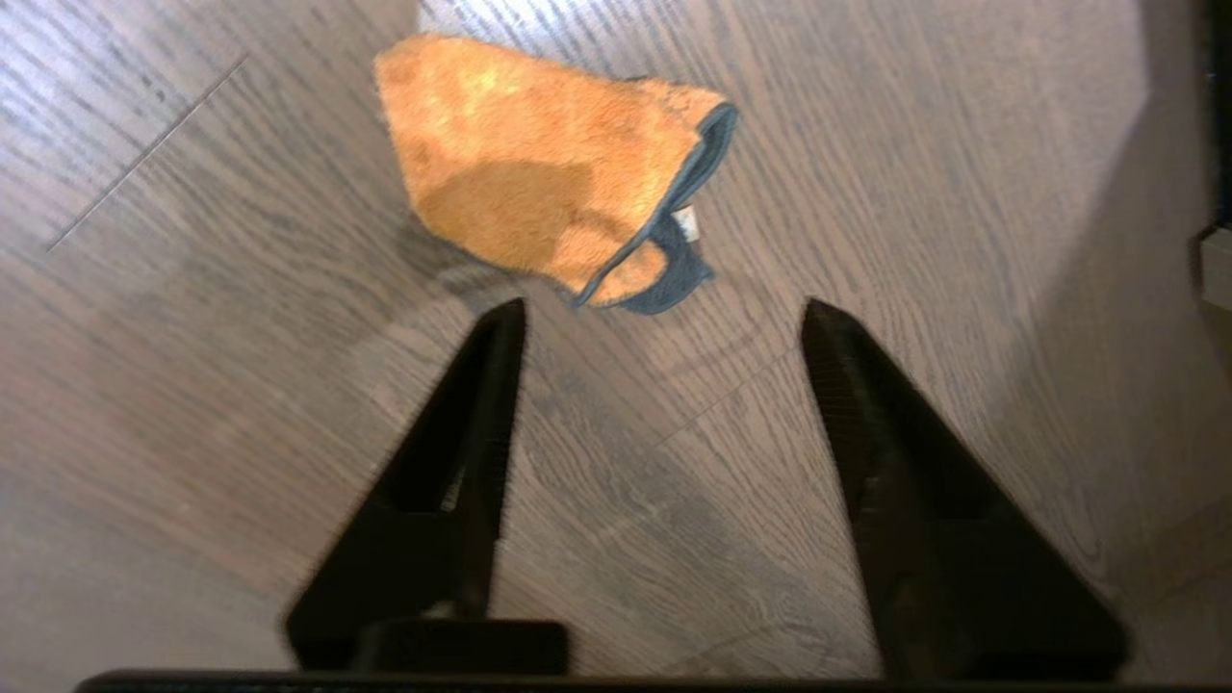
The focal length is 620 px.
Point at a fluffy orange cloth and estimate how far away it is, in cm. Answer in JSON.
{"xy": [545, 147], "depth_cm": 24.6}
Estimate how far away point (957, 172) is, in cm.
34.1
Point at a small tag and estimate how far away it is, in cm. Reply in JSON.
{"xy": [690, 227], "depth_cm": 32.2}
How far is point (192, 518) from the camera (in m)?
0.35
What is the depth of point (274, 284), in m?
0.29
